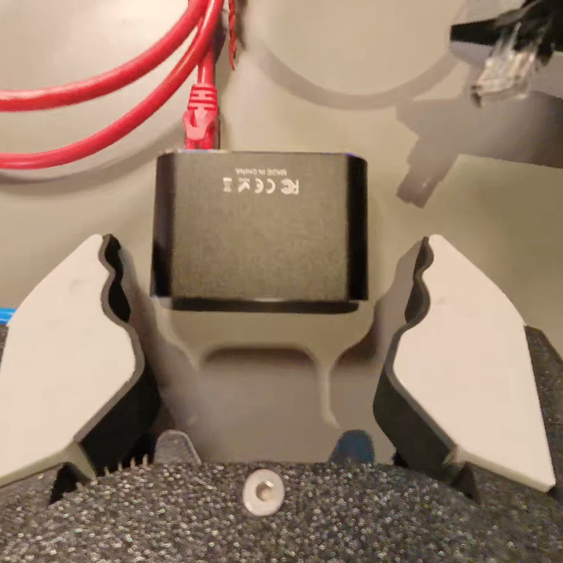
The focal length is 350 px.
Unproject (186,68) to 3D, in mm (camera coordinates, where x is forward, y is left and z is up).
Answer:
(123, 36, 81)

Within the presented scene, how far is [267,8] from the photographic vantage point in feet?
0.456

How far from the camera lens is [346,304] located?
0.127 m

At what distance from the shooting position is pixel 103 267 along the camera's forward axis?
98mm

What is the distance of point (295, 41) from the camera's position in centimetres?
13.9

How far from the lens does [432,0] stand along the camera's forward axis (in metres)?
0.142

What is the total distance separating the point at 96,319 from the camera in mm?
82

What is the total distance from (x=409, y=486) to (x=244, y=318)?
9.1 cm

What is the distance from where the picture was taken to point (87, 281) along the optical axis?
0.305ft

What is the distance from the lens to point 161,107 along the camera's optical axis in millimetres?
137

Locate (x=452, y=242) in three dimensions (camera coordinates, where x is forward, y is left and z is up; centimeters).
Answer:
(14.2, -6.7, 1.7)

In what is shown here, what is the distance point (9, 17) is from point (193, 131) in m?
0.104

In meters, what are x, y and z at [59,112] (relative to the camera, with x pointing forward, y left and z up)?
(0.134, 0.092, 0.071)

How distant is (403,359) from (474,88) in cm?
7.0

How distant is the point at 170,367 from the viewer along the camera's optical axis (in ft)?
0.446
